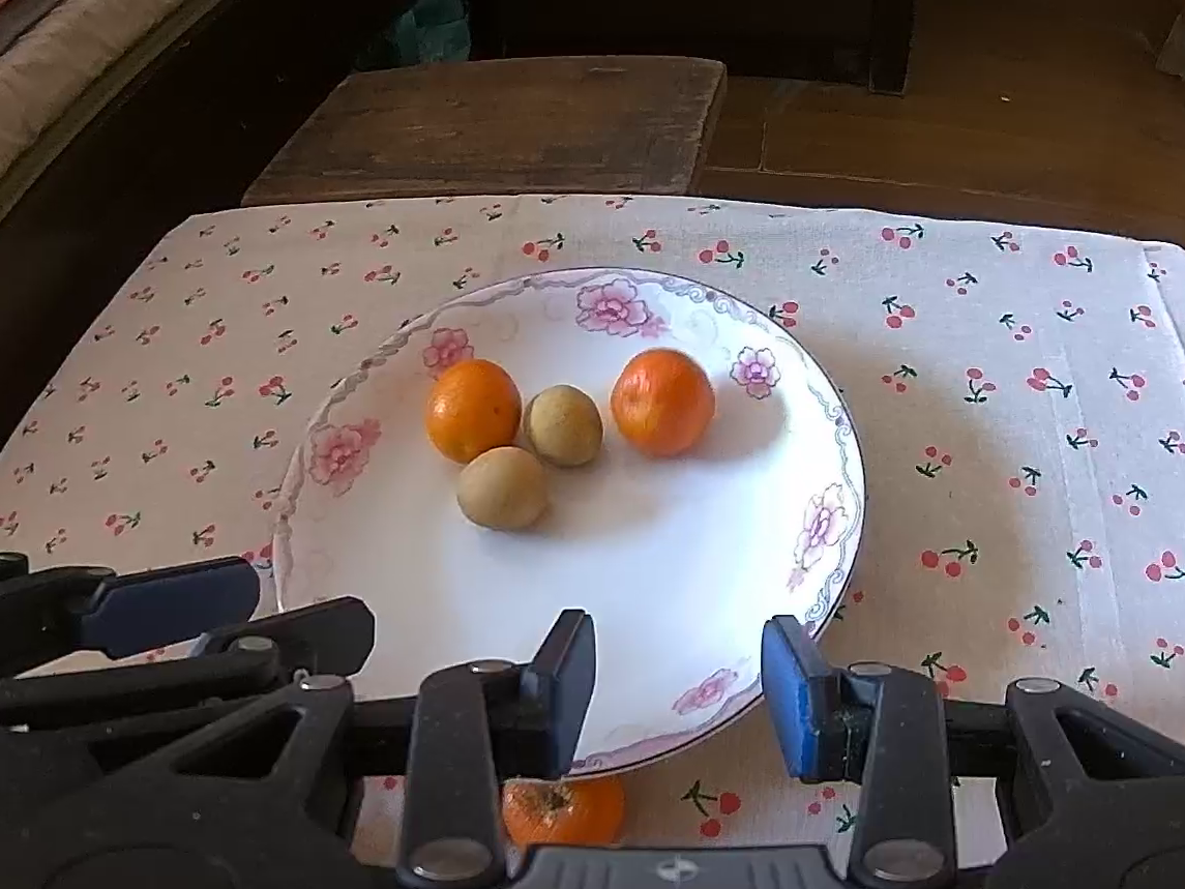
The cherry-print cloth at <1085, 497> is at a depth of 24.4 cm.
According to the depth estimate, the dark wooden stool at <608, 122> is 40.3 cm from the camera.
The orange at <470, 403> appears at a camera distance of 24.9 cm.
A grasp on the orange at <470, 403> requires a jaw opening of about 3.4 cm.
